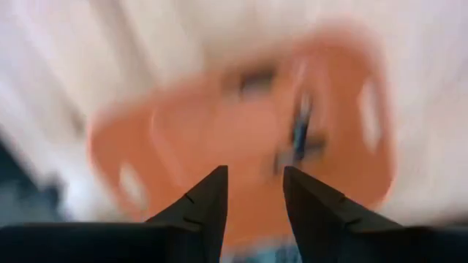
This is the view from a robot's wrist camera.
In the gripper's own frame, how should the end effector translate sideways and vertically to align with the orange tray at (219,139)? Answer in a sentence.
The alignment correction needed for the orange tray at (219,139) in the gripper's own frame is 2.8 cm left and 3.5 cm down.
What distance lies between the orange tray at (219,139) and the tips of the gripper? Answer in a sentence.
Distance from the claw tips to the orange tray at (219,139) is estimated at 13.9 cm.
